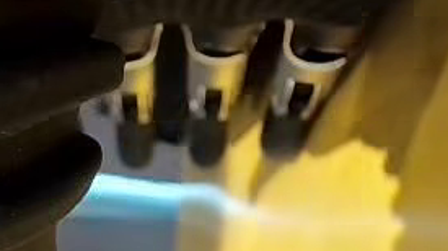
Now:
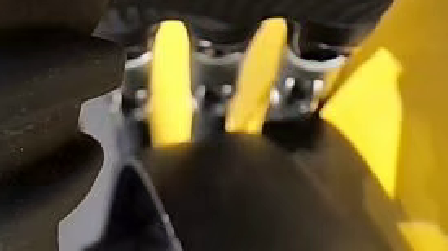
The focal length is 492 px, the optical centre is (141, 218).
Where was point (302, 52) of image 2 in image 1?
on the gripper
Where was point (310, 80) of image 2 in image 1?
on the gripper
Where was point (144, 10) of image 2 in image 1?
on the gripper
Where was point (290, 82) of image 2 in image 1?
on the gripper
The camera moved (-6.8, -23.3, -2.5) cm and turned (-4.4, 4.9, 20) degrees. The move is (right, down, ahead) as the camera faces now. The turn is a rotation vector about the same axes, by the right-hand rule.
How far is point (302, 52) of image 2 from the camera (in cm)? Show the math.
Match in image 1: it moves with the camera, so can't triangulate
Depth ≈ 12.4 cm
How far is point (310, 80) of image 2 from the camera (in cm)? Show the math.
Match in image 1: it moves with the camera, so can't triangulate
Depth ≈ 14.2 cm
